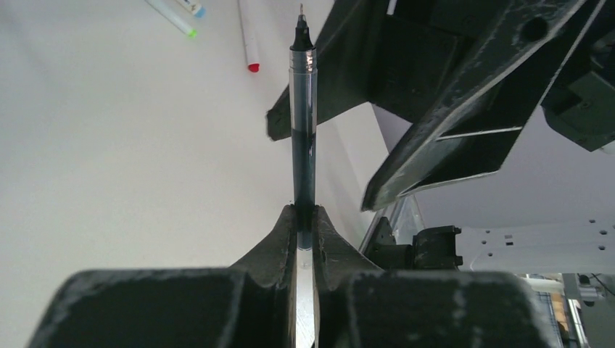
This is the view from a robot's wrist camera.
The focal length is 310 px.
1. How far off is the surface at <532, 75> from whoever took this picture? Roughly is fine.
Seen from the camera, the surface at <532, 75> lies at a depth of 13 centimeters.
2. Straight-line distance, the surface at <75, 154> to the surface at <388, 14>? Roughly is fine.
The Euclidean distance from the surface at <75, 154> to the surface at <388, 14> measures 22 centimeters.
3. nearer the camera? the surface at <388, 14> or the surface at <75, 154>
In this photo, of the surface at <388, 14> and the surface at <75, 154>, the one closer to the camera is the surface at <388, 14>.
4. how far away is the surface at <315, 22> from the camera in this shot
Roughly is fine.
From the lens, the surface at <315, 22> is about 52 centimeters away.
